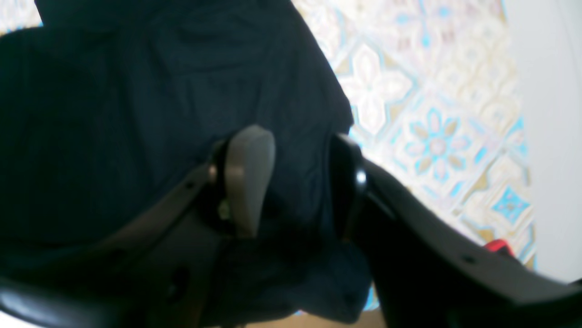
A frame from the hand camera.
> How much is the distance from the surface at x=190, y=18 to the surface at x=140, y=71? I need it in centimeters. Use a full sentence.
Between the surface at x=190, y=18 and the surface at x=140, y=71, the distance is 7.8 centimeters.
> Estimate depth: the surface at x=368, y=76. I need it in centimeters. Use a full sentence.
As far as I can tell, the surface at x=368, y=76 is 25.5 centimeters from the camera.
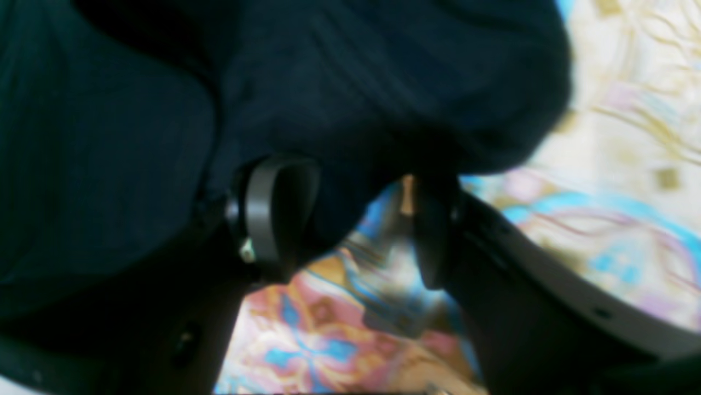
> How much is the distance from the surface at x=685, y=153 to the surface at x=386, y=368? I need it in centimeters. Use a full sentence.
Between the surface at x=685, y=153 and the surface at x=386, y=368, the distance is 12.9 centimeters.
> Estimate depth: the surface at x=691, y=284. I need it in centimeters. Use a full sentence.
As far as I can tell, the surface at x=691, y=284 is 8.7 centimeters from the camera.
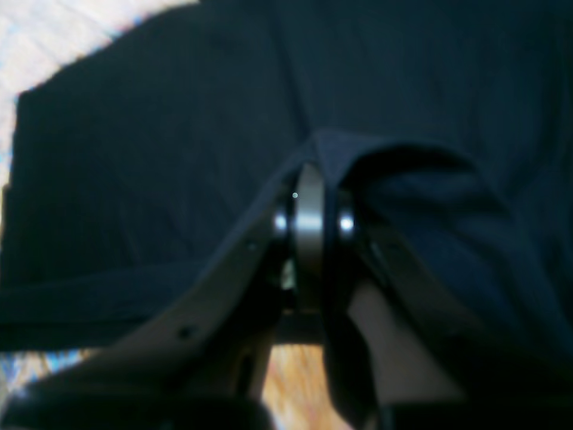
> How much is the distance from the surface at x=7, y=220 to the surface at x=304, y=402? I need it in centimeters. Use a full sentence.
Between the surface at x=7, y=220 and the surface at x=304, y=402, the distance is 46.9 centimeters.
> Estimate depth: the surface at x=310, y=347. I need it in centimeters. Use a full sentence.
As far as I can tell, the surface at x=310, y=347 is 24.2 centimeters from the camera.
